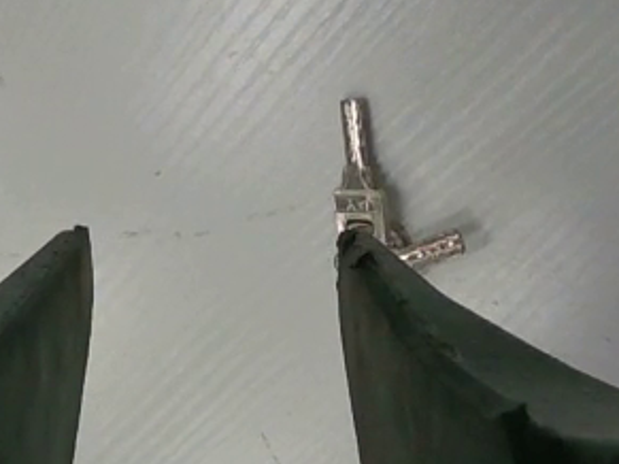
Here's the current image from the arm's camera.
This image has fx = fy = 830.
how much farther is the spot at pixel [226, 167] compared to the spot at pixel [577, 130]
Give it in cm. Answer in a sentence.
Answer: Seen from the camera, the spot at pixel [226, 167] lies further off than the spot at pixel [577, 130] by about 4.3 cm.
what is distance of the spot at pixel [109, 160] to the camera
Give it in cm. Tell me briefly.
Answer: The depth of the spot at pixel [109, 160] is 26.9 cm.
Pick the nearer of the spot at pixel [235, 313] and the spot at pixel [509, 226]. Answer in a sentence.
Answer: Of the two, the spot at pixel [235, 313] and the spot at pixel [509, 226], the one nearest the camera is the spot at pixel [509, 226].
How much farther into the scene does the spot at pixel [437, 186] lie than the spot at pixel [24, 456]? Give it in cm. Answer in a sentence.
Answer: Depth-wise, the spot at pixel [437, 186] exceeds the spot at pixel [24, 456] by 13.4 cm.
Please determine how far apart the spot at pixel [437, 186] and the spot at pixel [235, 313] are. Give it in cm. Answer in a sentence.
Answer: distance from the spot at pixel [437, 186] to the spot at pixel [235, 313] is roughly 7.9 cm
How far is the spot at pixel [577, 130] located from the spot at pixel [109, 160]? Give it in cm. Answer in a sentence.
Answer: The distance of the spot at pixel [577, 130] from the spot at pixel [109, 160] is about 14.4 cm.
